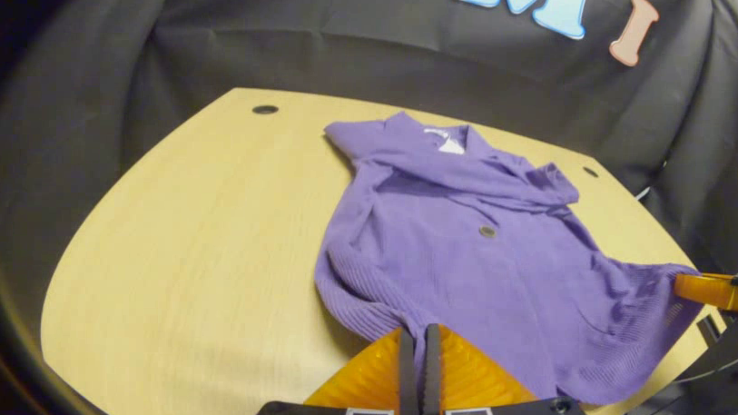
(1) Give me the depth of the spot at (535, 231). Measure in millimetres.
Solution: It's about 378 millimetres away.
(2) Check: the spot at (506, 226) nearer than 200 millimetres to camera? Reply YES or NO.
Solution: NO.
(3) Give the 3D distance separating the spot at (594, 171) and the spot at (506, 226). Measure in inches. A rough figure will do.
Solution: Estimated: 23 inches.
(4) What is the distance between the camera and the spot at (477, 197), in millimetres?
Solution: Maybe 411 millimetres.
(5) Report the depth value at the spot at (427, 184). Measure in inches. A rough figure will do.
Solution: It's about 16 inches away.
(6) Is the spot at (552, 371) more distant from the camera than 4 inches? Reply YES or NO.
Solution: YES.
